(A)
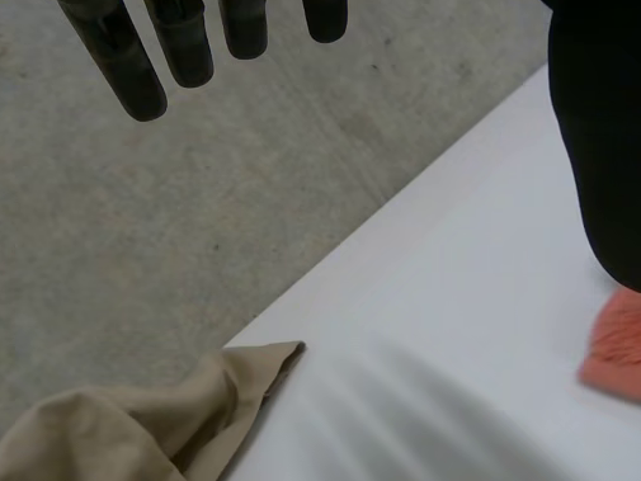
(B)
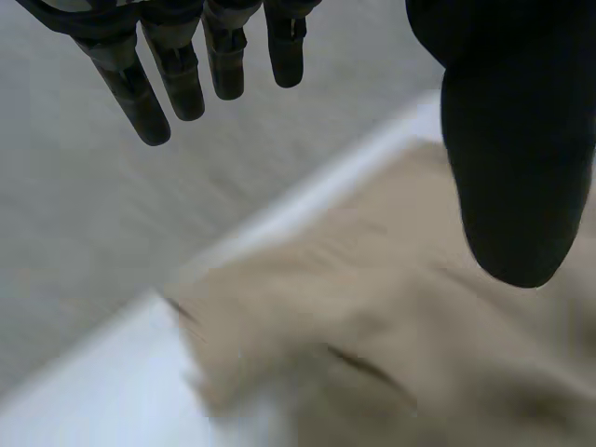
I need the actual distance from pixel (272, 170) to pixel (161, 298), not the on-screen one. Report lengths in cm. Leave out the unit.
31.5
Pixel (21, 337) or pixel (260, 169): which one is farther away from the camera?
pixel (260, 169)
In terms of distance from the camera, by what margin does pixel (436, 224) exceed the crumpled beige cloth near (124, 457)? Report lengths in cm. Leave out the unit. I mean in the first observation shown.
19.8
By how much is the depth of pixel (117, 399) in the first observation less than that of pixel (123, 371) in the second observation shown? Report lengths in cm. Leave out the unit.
15.2
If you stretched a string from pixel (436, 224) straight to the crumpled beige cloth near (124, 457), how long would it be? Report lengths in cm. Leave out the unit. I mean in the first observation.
33.3
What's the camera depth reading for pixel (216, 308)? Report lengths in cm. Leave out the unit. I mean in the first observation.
62.2
